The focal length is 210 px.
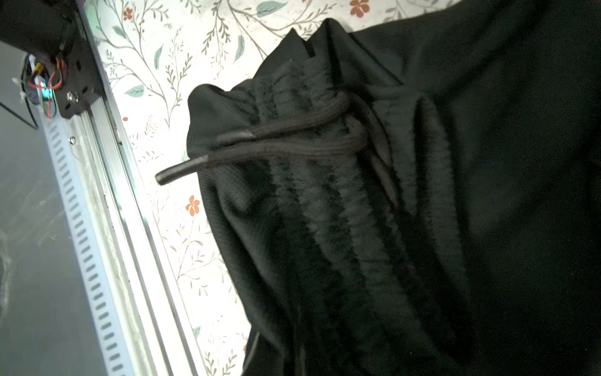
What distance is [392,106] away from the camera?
125 millimetres

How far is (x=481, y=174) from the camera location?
0.398ft

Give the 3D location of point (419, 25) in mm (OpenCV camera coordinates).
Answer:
(92, -107, 151)

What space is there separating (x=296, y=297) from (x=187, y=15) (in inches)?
11.06

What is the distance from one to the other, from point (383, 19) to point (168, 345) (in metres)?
0.355

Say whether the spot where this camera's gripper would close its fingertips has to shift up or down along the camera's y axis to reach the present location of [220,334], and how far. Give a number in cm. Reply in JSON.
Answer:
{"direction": "down", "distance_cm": 8.7}

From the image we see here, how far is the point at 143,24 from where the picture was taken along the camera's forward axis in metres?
0.247

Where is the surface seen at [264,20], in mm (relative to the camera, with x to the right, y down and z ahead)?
(-27, -147, 202)

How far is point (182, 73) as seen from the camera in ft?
0.747

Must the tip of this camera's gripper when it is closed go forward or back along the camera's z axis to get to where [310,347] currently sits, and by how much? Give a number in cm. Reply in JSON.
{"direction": "back", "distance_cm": 3.3}

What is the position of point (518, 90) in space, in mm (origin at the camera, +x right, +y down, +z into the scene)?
(133, -51, 123)

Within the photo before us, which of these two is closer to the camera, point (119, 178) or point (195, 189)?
point (195, 189)

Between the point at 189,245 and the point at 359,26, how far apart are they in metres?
0.249

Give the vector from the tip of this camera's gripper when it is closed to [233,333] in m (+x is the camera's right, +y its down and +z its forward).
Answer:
(-0.058, 0.083, 0.108)

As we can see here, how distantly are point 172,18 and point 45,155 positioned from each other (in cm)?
25.6

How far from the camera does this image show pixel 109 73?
0.261 m

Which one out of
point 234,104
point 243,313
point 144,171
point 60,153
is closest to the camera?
point 234,104

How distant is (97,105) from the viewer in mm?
267

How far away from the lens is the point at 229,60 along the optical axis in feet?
0.692

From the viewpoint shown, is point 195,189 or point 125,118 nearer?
point 195,189

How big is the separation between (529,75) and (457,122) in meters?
0.047

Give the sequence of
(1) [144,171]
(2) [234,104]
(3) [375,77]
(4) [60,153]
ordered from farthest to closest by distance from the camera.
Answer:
(4) [60,153] → (1) [144,171] → (3) [375,77] → (2) [234,104]

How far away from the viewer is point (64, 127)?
0.282 metres

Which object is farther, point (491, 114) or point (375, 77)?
point (375, 77)

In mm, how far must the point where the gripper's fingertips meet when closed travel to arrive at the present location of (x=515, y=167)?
142

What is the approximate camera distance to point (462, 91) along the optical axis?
12.7cm

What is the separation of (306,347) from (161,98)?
0.266m
